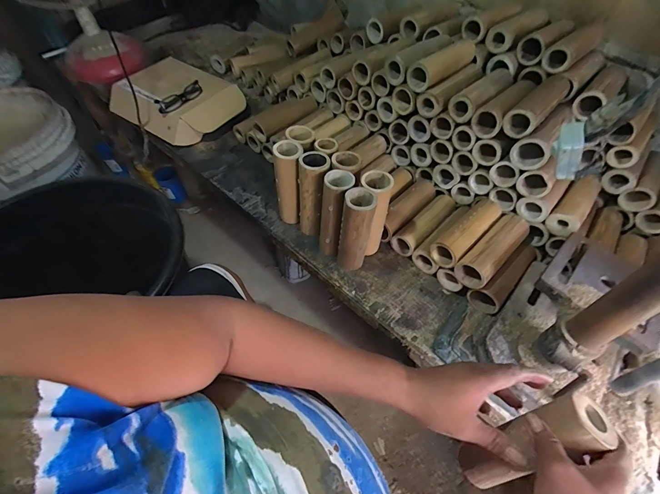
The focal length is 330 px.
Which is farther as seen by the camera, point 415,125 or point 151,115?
point 151,115

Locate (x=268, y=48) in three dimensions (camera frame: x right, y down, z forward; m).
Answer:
(-0.203, -0.653, 1.094)

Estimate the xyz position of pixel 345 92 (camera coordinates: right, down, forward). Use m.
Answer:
(0.036, -0.368, 0.790)

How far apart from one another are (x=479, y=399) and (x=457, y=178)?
48.0 centimetres

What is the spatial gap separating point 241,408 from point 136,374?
13.3 centimetres

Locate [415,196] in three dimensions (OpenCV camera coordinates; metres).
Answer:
(0.186, -0.109, 0.724)

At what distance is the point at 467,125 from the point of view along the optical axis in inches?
24.81

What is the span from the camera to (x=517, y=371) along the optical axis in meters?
0.37

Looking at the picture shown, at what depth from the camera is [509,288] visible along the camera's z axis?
606 millimetres

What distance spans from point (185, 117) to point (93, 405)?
0.79m

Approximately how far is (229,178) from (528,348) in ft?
2.31

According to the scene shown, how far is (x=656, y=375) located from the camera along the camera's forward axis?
0.950ft

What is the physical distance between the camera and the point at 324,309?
46.57 inches

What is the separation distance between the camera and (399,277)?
660 millimetres

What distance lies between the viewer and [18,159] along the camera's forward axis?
0.92 meters

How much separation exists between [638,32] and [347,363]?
35.31 inches

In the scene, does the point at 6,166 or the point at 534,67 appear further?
the point at 6,166

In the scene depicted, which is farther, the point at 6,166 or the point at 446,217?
the point at 6,166

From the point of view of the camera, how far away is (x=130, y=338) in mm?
254

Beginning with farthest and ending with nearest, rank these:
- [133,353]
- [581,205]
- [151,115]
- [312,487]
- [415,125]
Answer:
[151,115], [415,125], [581,205], [312,487], [133,353]

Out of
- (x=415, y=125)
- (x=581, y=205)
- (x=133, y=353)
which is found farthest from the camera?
(x=415, y=125)

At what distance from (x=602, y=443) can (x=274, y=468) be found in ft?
1.04

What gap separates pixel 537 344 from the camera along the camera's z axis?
51.3cm
